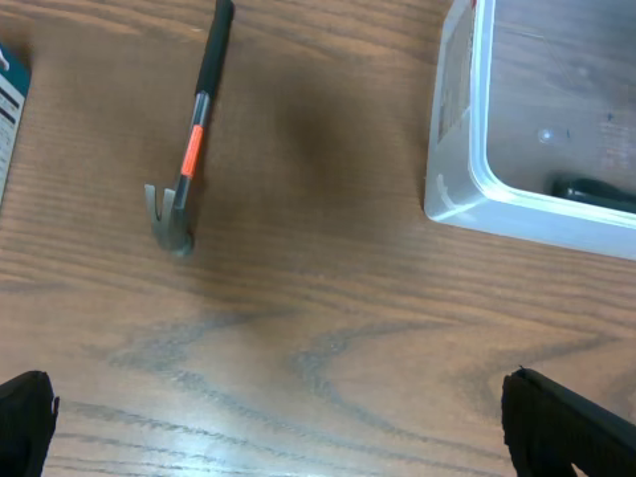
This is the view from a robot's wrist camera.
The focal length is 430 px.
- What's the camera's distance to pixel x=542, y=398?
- 8.0 cm
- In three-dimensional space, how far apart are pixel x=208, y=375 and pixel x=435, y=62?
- 27.1 cm
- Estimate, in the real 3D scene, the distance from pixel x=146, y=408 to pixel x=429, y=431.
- 17.5 cm
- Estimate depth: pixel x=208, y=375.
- 26.0 cm
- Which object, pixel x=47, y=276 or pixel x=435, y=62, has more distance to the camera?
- pixel x=435, y=62
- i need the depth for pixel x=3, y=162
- 25.9 cm
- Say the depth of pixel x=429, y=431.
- 27.3 cm
